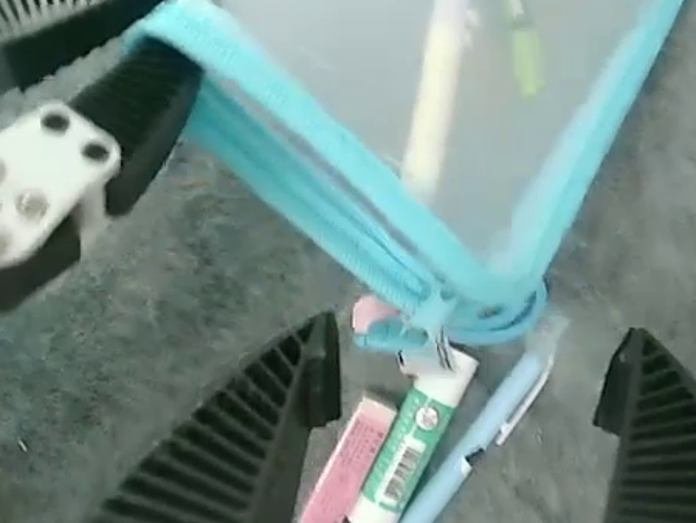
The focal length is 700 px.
Q1. Report the depth value at the glue stick at column 411, row 452.
A1. 28.2 centimeters

Q2. Tell me the distance between the pink eraser at column 337, row 469 and the glue stick at column 411, row 452.
A2. 3.0 centimeters

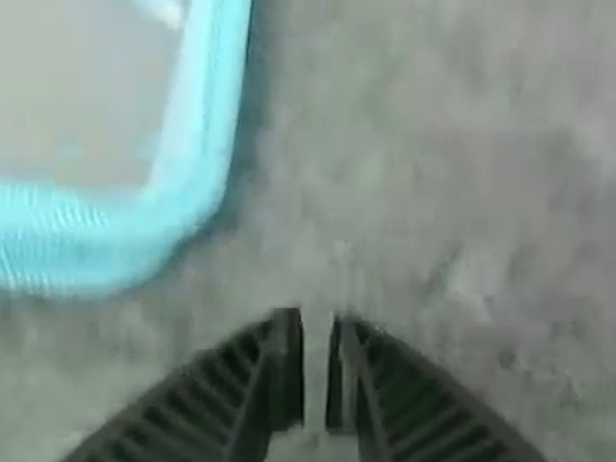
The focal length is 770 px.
Q3. Report the depth value at the pouch at column 221, row 31.
A3. 17.7 centimeters

Q4. Tell me the distance between the spot at column 438, row 428 and the pouch at column 221, row 31.
A4. 11.1 centimeters

